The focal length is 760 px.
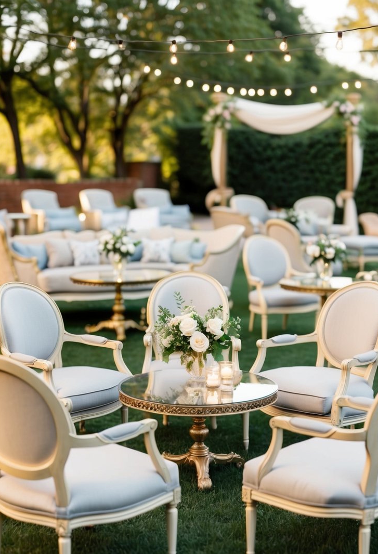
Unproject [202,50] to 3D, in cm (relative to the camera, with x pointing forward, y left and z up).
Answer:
(1944, -34, 577)

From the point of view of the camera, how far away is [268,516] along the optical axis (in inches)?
138

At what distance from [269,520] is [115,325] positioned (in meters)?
4.27

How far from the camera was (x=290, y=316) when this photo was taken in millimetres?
8812

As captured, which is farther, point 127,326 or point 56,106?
point 56,106

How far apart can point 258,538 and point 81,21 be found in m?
17.1

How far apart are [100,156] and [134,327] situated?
22571mm

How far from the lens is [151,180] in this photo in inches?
892

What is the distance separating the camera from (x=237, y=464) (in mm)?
4146

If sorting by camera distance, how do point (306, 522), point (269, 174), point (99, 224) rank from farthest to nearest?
point (269, 174)
point (99, 224)
point (306, 522)

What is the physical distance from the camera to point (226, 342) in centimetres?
372

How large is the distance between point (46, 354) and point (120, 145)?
731 inches

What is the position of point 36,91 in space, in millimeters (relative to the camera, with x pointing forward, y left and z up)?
(20652, 4138, 5032)

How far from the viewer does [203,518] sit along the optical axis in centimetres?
347

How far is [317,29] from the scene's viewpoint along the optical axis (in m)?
27.2

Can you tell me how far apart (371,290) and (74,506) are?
2.32 metres

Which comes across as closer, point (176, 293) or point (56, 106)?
point (176, 293)

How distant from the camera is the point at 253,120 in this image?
1352cm

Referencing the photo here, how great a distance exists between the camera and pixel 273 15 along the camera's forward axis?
25.3 metres

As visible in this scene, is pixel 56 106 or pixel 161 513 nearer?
pixel 161 513

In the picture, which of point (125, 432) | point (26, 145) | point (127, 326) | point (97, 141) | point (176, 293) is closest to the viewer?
point (125, 432)

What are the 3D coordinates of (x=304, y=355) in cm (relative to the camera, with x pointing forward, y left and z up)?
(689, -105, -71)

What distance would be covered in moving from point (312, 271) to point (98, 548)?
241 inches
